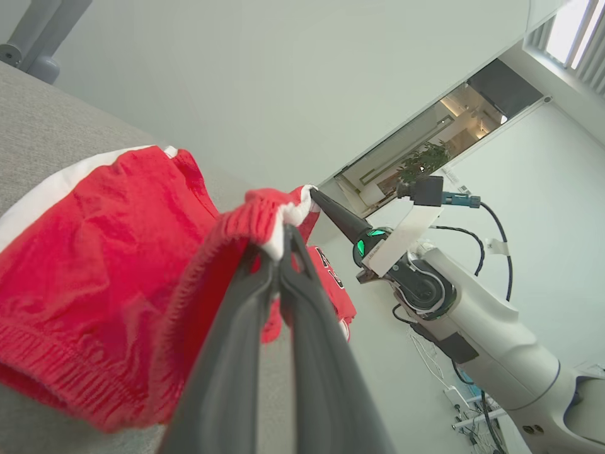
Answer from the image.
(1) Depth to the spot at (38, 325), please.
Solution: 13.9 centimetres
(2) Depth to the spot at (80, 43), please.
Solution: 48.6 centimetres
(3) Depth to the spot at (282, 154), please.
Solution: 99.0 centimetres
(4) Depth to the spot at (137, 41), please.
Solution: 53.0 centimetres
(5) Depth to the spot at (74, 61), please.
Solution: 50.2 centimetres
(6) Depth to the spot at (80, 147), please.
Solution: 25.7 centimetres
